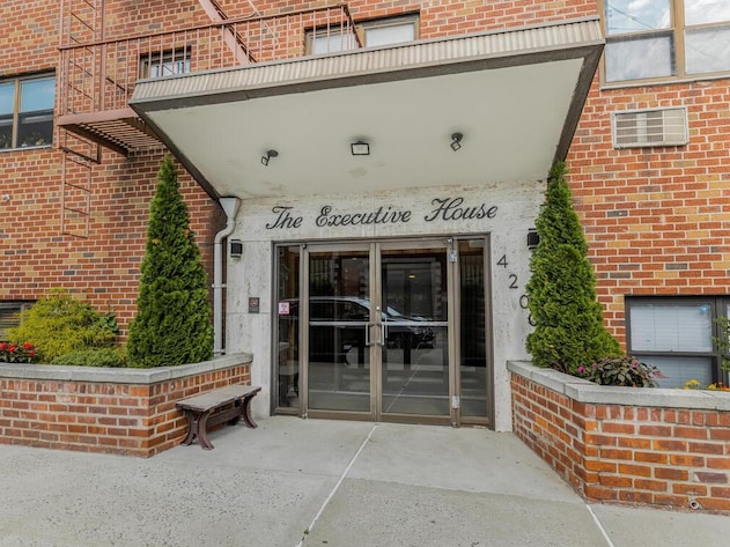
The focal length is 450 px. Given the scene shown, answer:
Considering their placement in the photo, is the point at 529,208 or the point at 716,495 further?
the point at 529,208

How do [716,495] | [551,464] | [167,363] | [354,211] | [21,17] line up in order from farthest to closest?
1. [21,17]
2. [354,211]
3. [167,363]
4. [551,464]
5. [716,495]

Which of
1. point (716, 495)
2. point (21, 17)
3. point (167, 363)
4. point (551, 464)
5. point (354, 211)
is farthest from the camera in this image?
point (21, 17)

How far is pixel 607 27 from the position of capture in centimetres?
512

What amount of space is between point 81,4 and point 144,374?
5730 millimetres

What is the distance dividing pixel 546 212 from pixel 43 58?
7302 mm

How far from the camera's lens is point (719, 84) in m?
4.76

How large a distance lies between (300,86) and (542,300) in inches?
121

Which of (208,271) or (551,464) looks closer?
(551,464)

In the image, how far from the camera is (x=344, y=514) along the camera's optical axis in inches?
121

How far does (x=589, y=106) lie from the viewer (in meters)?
5.02

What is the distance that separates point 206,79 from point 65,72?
3.11 metres

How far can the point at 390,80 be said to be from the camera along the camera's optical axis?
3783 mm

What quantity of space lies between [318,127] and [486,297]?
264cm

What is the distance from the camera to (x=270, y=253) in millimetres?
5701

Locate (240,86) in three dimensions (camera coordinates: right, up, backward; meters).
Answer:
(-1.12, 1.69, -4.03)

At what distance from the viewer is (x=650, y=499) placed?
124 inches

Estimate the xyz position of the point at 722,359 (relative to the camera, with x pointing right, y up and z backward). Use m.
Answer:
(3.71, -0.89, -4.66)

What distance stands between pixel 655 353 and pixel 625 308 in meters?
0.58

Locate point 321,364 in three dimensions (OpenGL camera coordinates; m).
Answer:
(-0.55, -1.14, -5.59)

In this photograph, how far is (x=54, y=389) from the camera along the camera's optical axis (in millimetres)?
4384

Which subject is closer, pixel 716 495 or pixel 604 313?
pixel 716 495

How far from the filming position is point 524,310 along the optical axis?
196 inches
